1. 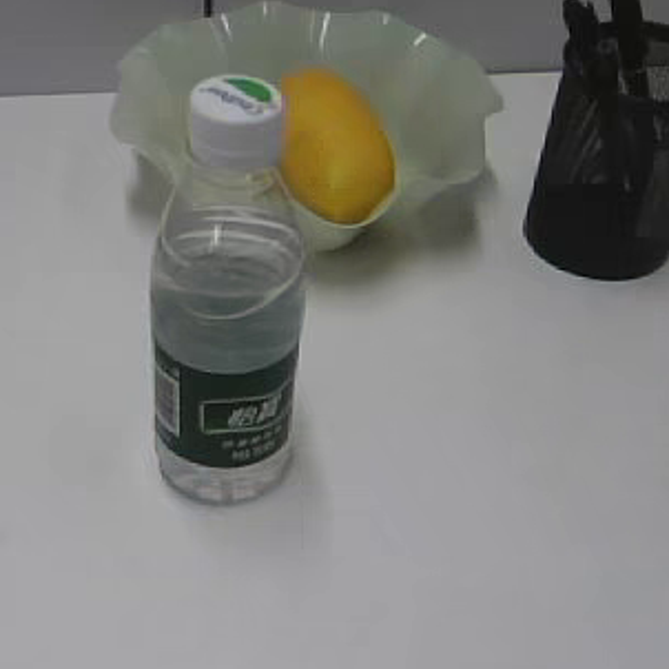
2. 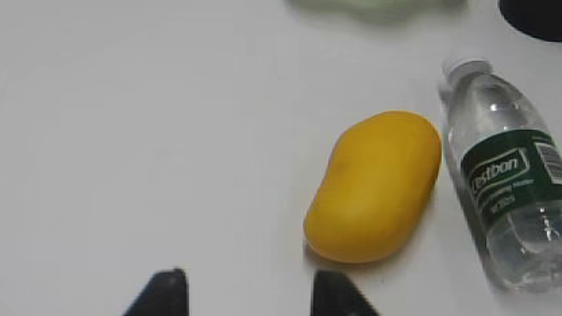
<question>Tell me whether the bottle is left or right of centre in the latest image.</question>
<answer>right</answer>
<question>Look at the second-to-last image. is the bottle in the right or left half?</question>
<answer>left</answer>
